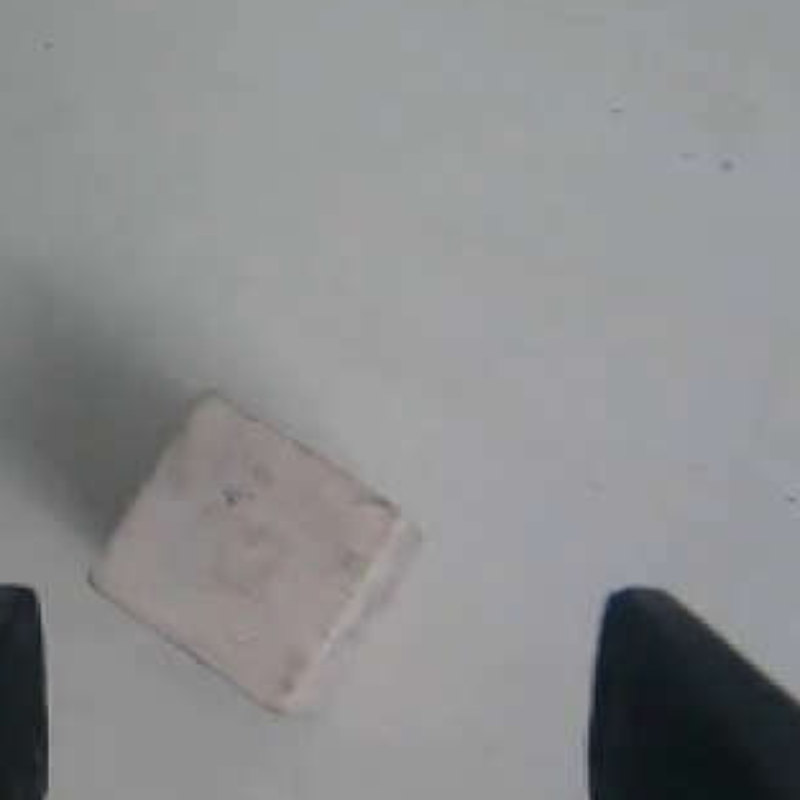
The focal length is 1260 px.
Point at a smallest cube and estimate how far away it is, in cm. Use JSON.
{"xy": [254, 550], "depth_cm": 20.5}
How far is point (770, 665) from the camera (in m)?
0.223
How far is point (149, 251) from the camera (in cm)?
26.6
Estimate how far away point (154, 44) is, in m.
0.280
